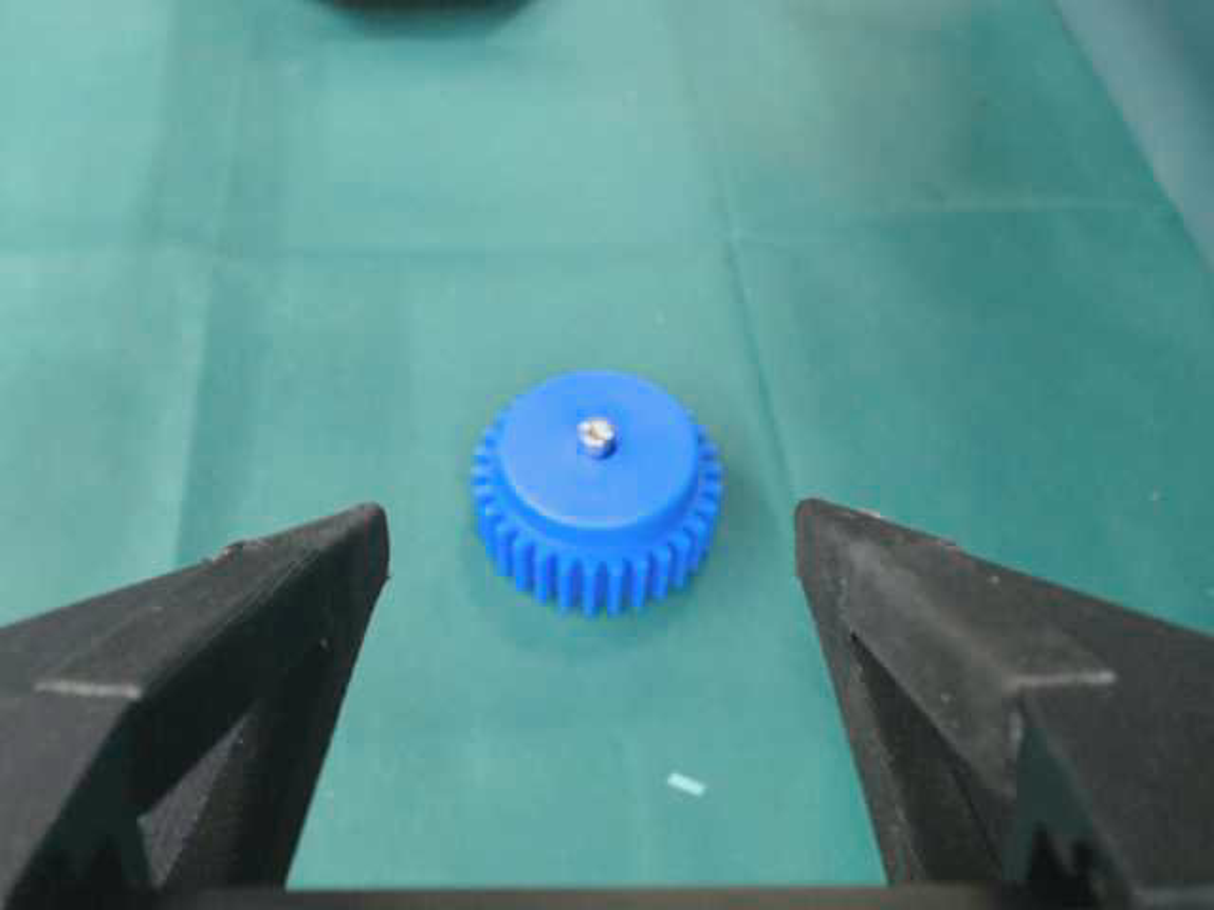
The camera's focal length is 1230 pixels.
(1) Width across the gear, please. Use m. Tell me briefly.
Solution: Best guess: 0.088 metres.
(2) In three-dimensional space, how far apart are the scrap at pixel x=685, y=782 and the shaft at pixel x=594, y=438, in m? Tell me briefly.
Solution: That's roughly 0.120 metres.
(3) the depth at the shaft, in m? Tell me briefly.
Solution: 0.429 metres.
